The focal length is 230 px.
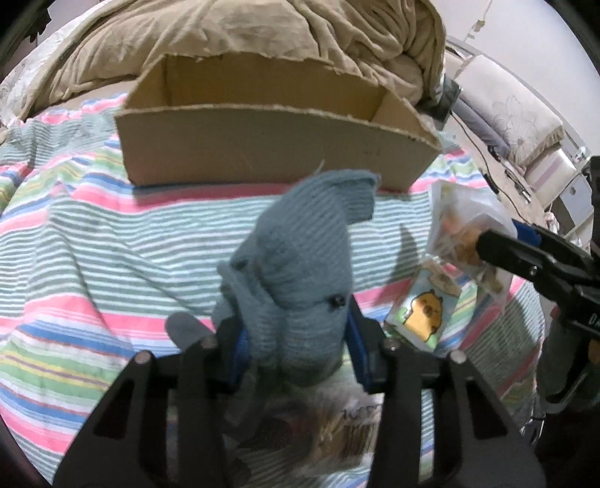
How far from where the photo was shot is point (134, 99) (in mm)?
103

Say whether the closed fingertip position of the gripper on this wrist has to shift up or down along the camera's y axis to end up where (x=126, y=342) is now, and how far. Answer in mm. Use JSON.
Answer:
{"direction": "down", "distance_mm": 22}

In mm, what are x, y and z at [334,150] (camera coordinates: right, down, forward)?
(25, -65, 152)

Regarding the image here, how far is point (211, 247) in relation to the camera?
0.131 metres

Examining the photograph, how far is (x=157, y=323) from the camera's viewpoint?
11.0 centimetres

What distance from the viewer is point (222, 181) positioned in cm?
15.8

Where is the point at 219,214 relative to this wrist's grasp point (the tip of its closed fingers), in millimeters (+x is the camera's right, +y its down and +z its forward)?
(-52, -53, 14)

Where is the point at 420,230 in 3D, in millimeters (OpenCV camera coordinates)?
(118, -12, 200)

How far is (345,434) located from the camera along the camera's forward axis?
0.100 meters

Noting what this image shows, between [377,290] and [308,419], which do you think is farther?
[377,290]

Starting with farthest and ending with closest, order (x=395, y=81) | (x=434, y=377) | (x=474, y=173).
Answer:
(x=395, y=81), (x=474, y=173), (x=434, y=377)

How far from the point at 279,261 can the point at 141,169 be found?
12.2cm

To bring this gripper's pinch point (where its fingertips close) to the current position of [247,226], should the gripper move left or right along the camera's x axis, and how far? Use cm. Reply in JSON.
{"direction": "left", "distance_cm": 3.2}

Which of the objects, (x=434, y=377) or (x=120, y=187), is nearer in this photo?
(x=434, y=377)

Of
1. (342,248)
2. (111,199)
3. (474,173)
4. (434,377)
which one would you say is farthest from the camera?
(474,173)

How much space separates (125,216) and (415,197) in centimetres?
26.5

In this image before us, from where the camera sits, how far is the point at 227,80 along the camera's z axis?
180 mm

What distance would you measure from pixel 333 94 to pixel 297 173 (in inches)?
5.20

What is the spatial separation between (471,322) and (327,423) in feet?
0.530

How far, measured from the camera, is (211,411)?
4.6 cm

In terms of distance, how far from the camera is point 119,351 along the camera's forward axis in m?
0.086

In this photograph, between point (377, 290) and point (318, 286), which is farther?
point (377, 290)

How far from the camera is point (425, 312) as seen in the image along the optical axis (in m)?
0.149

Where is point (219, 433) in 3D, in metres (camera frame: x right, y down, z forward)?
(-0.020, 0.049, 0.041)

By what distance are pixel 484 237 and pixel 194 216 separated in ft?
0.576

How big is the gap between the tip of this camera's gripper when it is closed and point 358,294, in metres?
0.052

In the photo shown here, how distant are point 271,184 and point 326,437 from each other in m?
0.179
